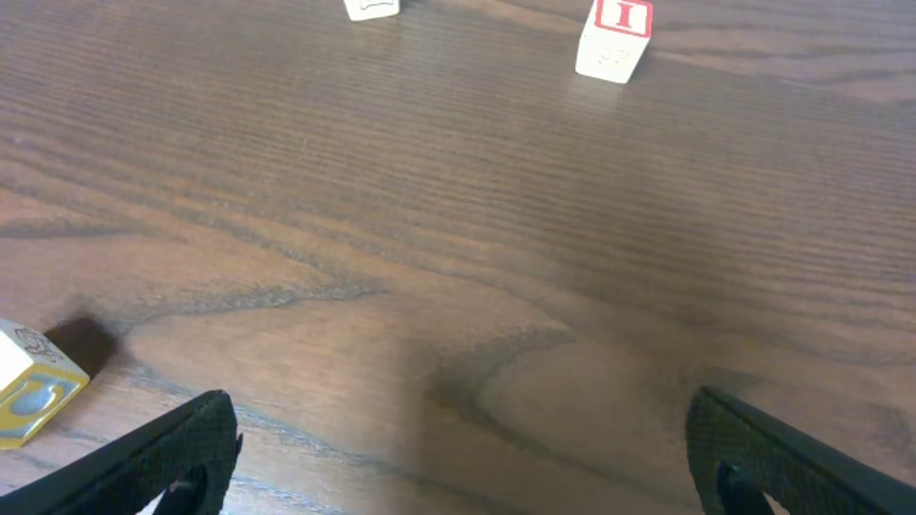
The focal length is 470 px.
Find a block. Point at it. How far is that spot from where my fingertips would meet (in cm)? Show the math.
Where the fingertips would meet: at (452, 425), depth ≈ 9.5 cm
Block: at (616, 37), depth ≈ 23.4 cm
Forward = object depth - fingertip depth = 23.4 - 9.5 = 13.9 cm
Right of the fingertips ≈ 8.2 cm
Down from the fingertips ≈ -14.5 cm
Total distance = √(forward² + right² + down²) = √(13.9² + 8.2² + (-14.5)²) = 21.7 cm
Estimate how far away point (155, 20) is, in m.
0.254
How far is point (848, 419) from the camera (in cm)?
18.5
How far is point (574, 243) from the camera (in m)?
0.211
